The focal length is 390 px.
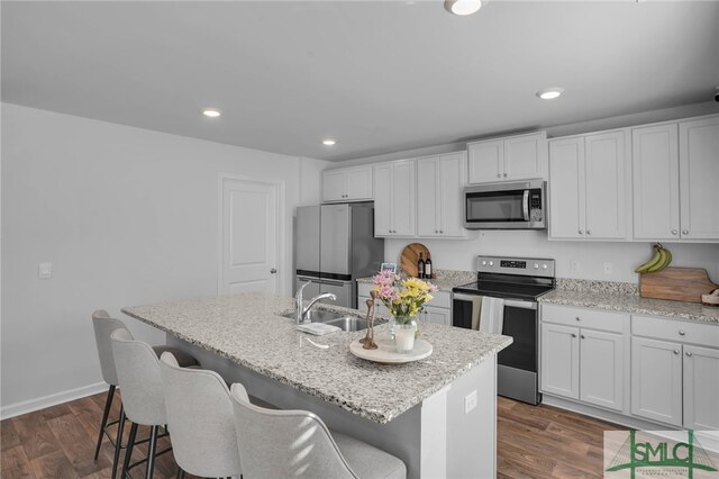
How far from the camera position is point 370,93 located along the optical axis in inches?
107

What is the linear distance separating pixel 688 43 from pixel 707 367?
196cm

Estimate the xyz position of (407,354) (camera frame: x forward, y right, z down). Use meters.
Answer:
(1.56, 0.19, 0.46)

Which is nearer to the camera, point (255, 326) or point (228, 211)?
point (255, 326)

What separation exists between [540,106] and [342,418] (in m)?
2.60

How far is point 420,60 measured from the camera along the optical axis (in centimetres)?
218

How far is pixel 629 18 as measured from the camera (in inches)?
68.8

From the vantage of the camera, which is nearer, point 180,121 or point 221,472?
point 221,472

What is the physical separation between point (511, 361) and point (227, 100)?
3.05 meters

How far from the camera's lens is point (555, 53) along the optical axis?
2.08 metres

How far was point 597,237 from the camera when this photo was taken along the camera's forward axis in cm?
318

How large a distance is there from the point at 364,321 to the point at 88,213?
2.60 m

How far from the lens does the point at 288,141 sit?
4.12 meters

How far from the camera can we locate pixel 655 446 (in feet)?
8.71

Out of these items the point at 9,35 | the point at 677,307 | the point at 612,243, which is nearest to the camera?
the point at 9,35

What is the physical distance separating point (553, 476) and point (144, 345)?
2309mm

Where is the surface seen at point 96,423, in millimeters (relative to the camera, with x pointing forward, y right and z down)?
(2904, -1944, 1355)

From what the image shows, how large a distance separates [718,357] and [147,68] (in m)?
3.89

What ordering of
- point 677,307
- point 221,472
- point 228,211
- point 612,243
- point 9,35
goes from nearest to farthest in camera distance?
point 221,472
point 9,35
point 677,307
point 612,243
point 228,211

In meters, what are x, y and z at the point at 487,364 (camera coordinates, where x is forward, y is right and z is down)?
(1.88, 0.61, 0.60)

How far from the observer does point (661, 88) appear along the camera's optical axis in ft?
8.52

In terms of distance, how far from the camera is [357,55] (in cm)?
213

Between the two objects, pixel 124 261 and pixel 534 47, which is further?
pixel 124 261
